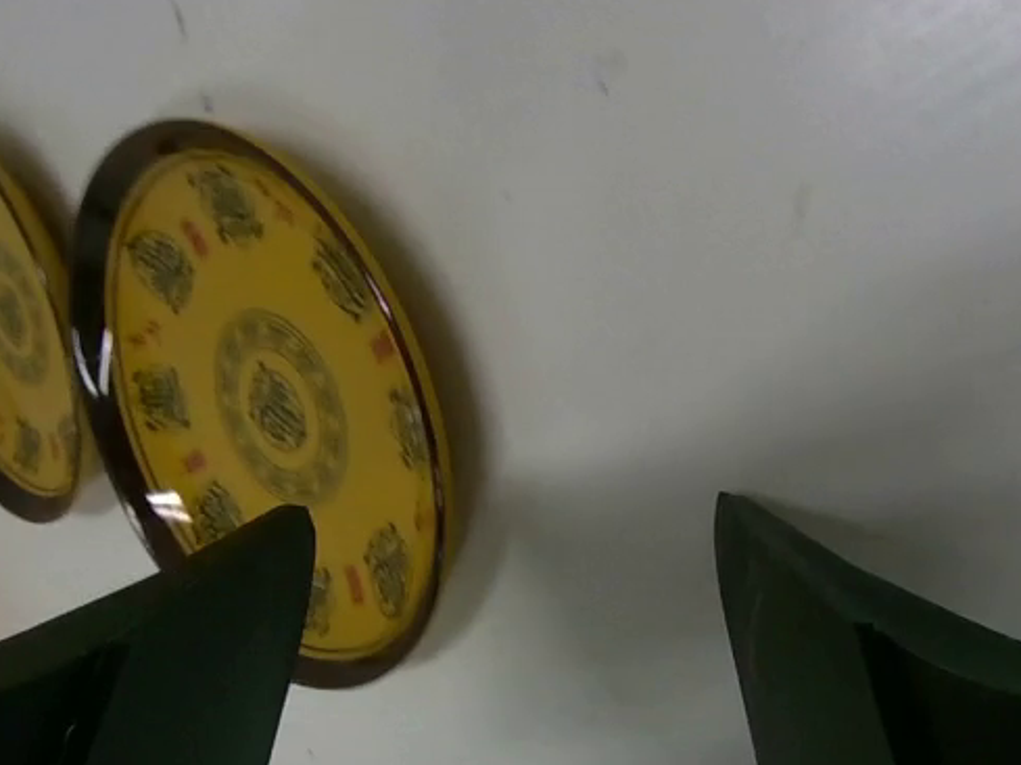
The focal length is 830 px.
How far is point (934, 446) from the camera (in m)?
0.127
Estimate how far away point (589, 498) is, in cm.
17.1
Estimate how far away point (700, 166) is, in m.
0.136
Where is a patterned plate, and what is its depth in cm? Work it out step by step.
Location: (249, 358)
Opposite edges: (127, 136), (391, 665)
Size in the image = √((391 - 127)² + (665 - 136)²) = 591 px
Actual size ≈ 14.7 cm
Depth = focal length · actual size / size in the image = 830 · 14.7 / 591 = 20.6 cm
